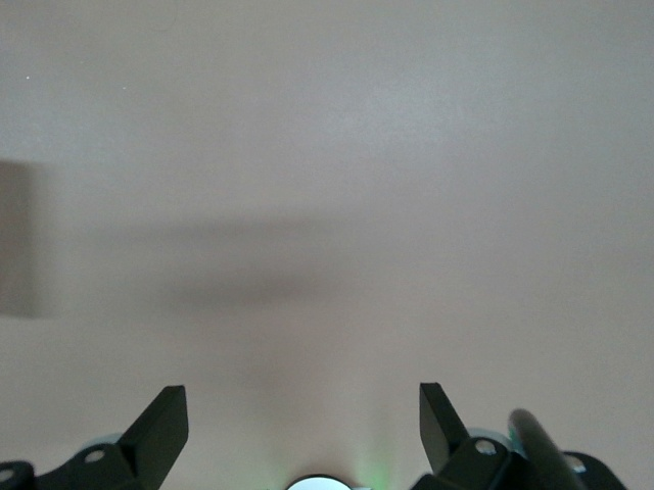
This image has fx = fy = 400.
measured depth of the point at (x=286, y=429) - 0.685 m
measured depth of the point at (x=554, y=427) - 0.667 m
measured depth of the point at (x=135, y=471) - 0.112 m
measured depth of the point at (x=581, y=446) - 0.673 m
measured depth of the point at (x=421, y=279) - 0.617 m
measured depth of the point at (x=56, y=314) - 0.651 m
